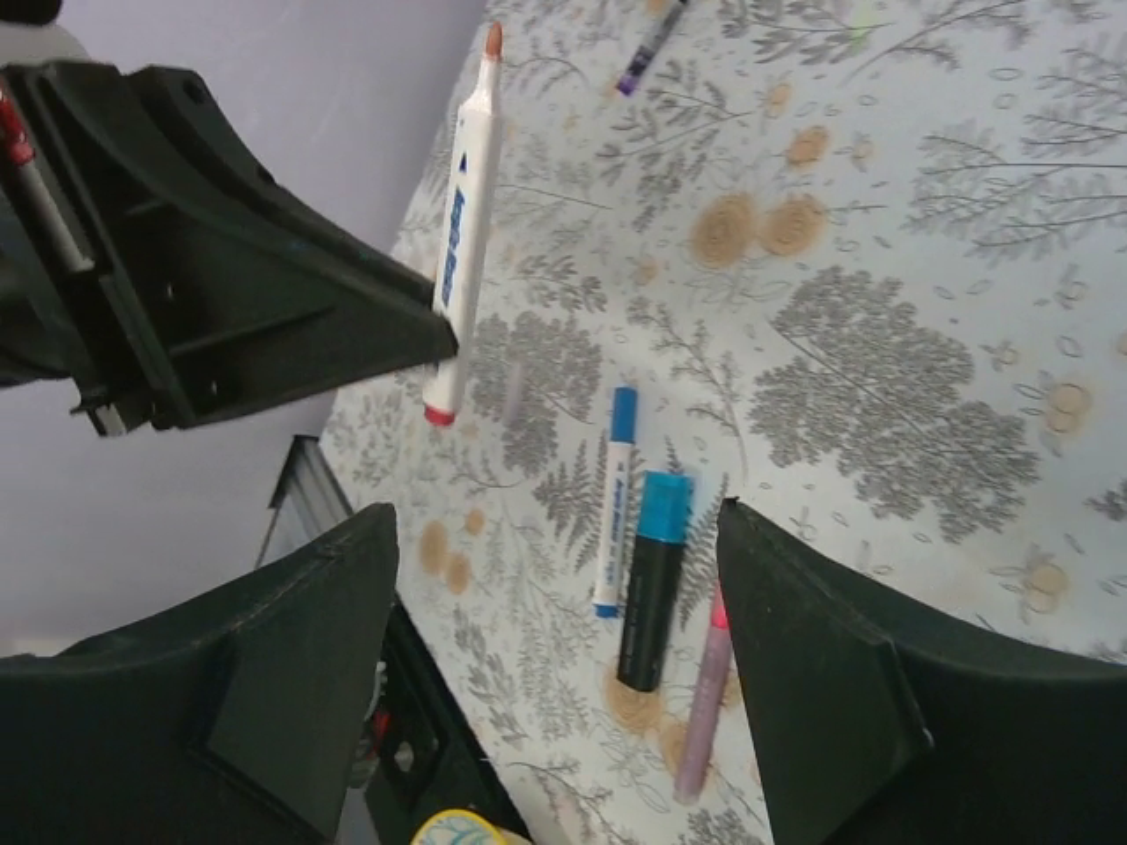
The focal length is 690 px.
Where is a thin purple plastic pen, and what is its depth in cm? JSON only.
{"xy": [717, 646], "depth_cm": 30.3}
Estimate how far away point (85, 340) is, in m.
0.188
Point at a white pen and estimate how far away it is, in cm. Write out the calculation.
Pixel: (476, 159)
Opposite edges: (445, 221), (488, 227)
Size in pixels = sqrt((488 - 445)^2 + (227 - 221)^2) = 43 px
True size: about 1.2 cm
Distance = focal length * true size / size in pixels = 690 * 1.2 / 43 = 19.3 cm
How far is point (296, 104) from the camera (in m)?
0.593
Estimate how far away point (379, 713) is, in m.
0.512
